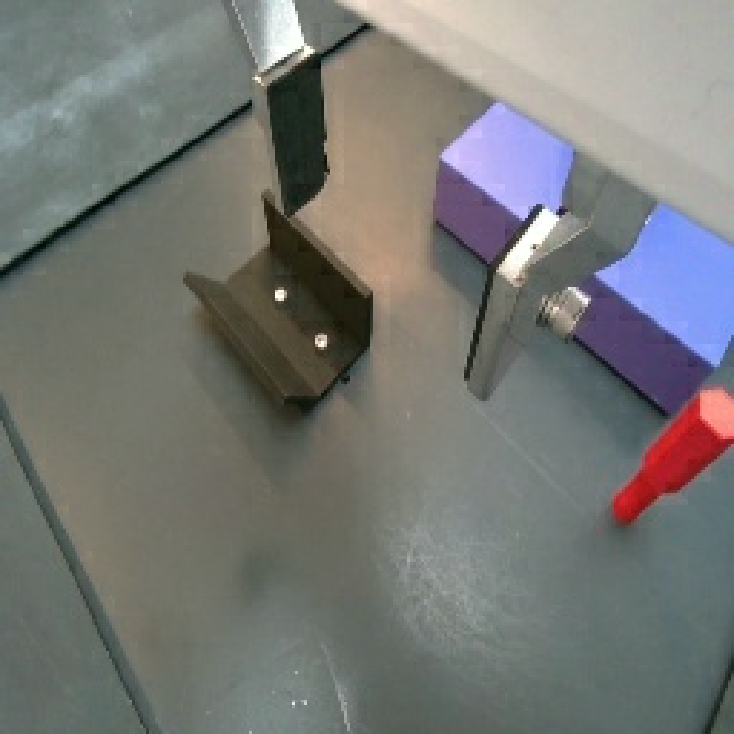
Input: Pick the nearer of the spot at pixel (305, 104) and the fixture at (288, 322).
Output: spot at pixel (305, 104)
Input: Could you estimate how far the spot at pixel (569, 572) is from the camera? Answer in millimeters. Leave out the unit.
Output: 283
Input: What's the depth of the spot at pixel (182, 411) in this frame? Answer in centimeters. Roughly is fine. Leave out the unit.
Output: 33
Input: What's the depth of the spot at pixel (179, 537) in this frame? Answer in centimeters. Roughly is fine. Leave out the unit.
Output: 29
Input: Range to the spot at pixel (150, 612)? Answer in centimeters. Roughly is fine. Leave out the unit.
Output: 27
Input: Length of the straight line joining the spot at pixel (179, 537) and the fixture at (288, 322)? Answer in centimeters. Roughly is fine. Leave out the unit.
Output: 14
